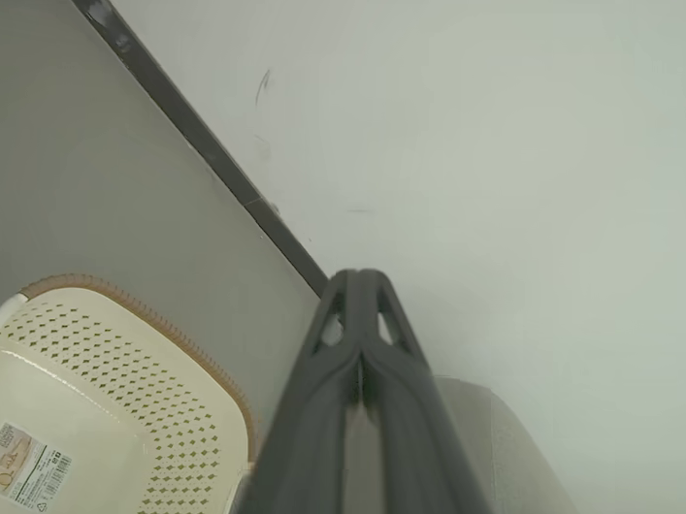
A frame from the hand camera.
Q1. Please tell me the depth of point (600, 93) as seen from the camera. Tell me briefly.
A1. I'd estimate 63.5 cm.

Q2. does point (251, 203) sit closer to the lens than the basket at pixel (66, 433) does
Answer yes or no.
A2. no

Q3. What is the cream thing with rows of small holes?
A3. It is a plastic basket.

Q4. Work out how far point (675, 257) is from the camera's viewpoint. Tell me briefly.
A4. Approximately 79.2 cm.

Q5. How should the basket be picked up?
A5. Grip it by the rim.

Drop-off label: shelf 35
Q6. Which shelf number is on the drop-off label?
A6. Shelf 35

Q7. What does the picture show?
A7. A grey gripper points toward a pale wall with a dark strip along its base, with a cream perforated plastic basket at the lower left.

